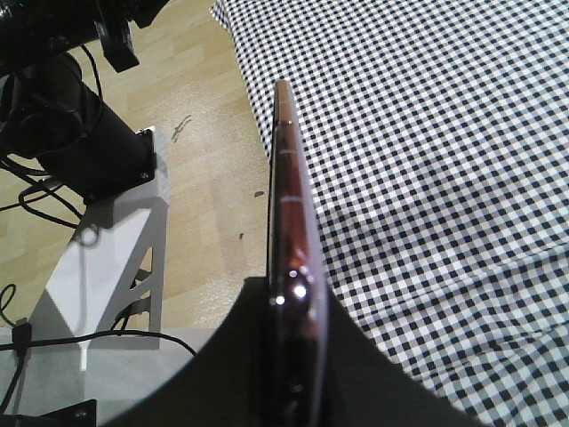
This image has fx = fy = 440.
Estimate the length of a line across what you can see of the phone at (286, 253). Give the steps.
Real span ≈ 1.1 cm
Endpoints: (267, 253), (322, 255)
Span in pixels = √((322 - 267)² + (255 - 253)²) = 55 px
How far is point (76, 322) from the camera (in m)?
0.472
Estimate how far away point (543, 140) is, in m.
0.683
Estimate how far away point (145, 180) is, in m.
0.529
